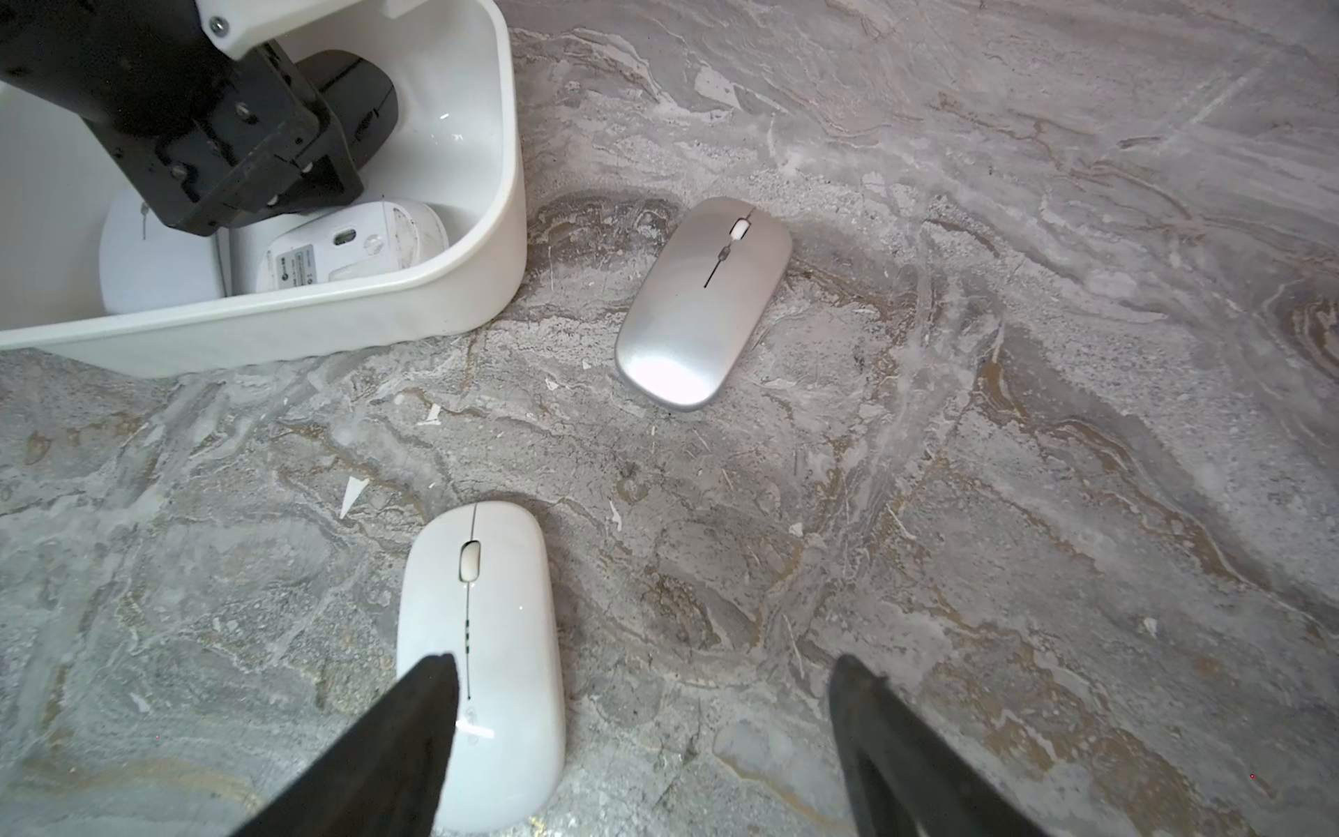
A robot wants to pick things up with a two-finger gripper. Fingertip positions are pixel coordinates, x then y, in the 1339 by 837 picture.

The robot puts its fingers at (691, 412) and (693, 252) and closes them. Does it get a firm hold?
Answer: No

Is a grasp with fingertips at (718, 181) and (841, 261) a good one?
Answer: No

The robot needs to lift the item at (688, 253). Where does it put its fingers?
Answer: [[637, 270], [777, 342]]

